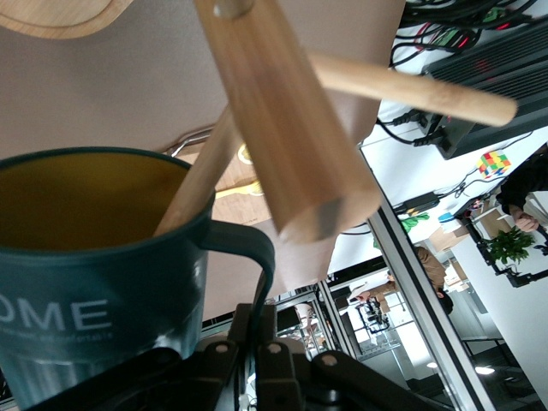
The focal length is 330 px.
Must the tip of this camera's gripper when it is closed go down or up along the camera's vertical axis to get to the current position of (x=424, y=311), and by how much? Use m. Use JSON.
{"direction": "down", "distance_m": 0.096}

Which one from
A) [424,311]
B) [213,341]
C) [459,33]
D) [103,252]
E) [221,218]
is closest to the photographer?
[103,252]

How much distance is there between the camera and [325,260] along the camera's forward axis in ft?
4.56

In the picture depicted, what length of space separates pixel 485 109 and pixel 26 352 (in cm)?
16.5

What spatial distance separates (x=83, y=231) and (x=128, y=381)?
8.5 cm

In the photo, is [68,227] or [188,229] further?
[68,227]

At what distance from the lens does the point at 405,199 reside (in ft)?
3.48

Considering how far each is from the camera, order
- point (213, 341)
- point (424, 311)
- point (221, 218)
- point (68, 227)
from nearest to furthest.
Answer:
point (213, 341) < point (68, 227) < point (424, 311) < point (221, 218)

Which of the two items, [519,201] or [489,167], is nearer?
[489,167]

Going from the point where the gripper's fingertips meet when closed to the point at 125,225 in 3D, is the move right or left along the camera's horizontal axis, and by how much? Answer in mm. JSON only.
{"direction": "left", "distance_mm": 63}

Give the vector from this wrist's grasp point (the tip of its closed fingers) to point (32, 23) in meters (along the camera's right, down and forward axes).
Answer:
(-0.189, -0.214, 0.106)

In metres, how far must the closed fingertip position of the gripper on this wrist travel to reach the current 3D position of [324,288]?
1.62

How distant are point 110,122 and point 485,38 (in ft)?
1.79

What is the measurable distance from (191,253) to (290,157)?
0.05 meters

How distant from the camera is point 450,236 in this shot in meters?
1.54

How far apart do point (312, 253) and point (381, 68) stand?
114.5 centimetres

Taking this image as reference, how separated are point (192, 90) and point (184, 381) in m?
0.36

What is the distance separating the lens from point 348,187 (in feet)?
0.22

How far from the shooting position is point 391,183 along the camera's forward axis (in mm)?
907

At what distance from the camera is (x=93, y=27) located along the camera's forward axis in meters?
0.29

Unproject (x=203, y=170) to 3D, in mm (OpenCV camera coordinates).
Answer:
(-22, -12, 101)

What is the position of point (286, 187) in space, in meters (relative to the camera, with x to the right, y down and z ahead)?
(0.002, -0.005, 0.070)

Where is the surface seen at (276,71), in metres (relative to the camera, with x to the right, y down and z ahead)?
(0.000, -0.033, 0.080)

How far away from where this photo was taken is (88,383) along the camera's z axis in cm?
9.6

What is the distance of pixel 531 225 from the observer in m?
1.50

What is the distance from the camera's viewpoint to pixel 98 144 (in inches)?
16.53

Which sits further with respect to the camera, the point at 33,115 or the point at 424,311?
the point at 424,311
